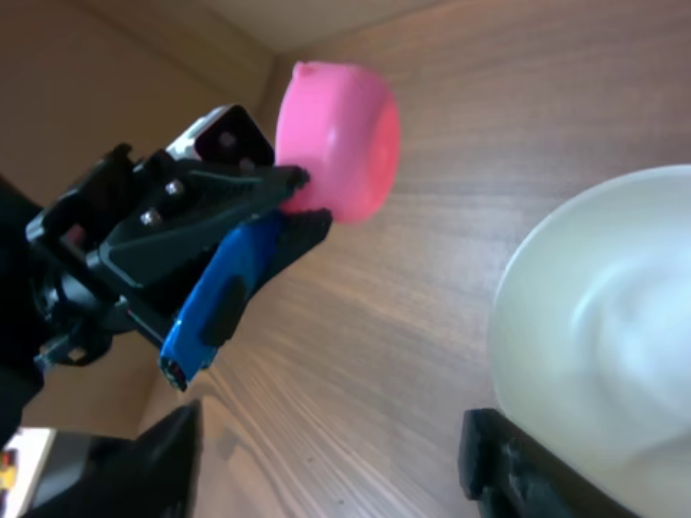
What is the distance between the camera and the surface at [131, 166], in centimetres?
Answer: About 21.6 cm
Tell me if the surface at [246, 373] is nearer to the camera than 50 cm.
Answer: No
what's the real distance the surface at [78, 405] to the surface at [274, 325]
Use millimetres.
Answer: About 448 mm
